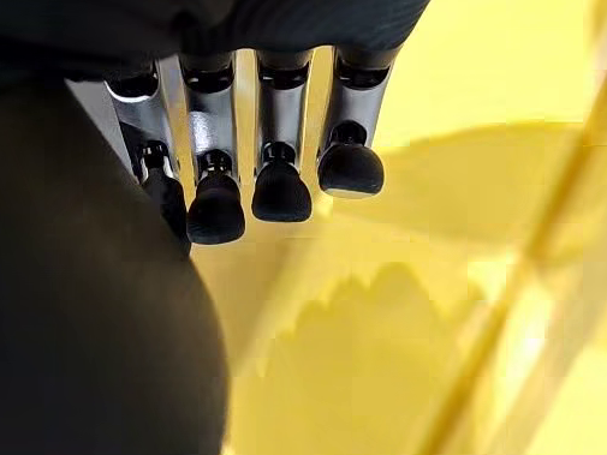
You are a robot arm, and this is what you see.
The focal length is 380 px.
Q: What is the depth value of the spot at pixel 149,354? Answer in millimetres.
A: 61 mm
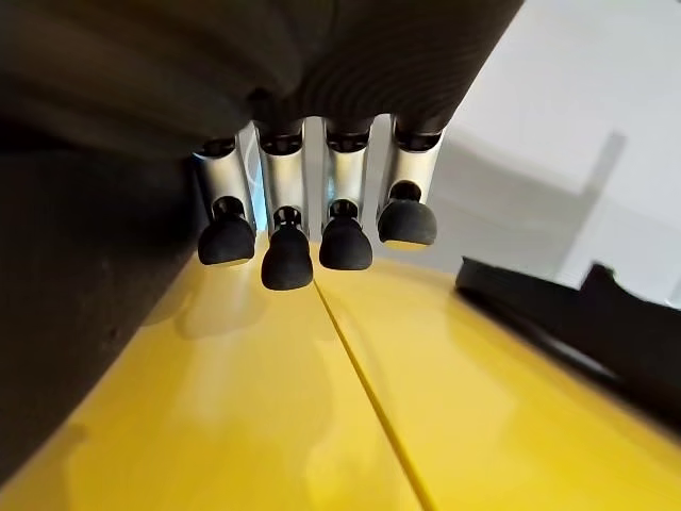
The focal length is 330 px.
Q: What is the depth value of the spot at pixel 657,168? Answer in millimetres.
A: 631 mm
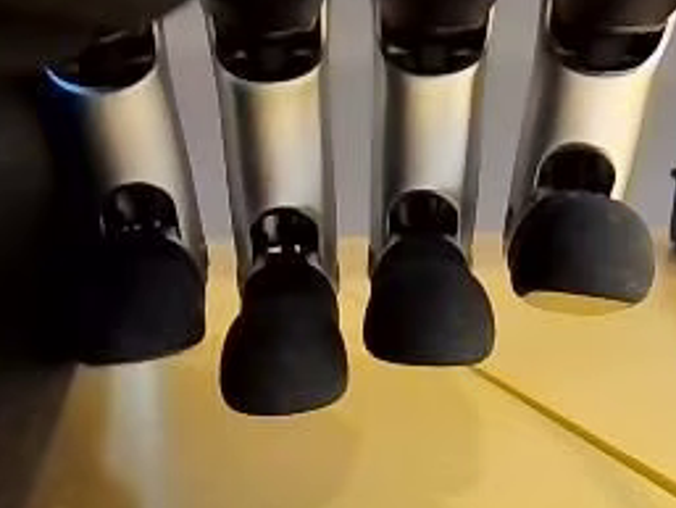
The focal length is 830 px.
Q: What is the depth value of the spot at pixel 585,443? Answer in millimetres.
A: 145 mm
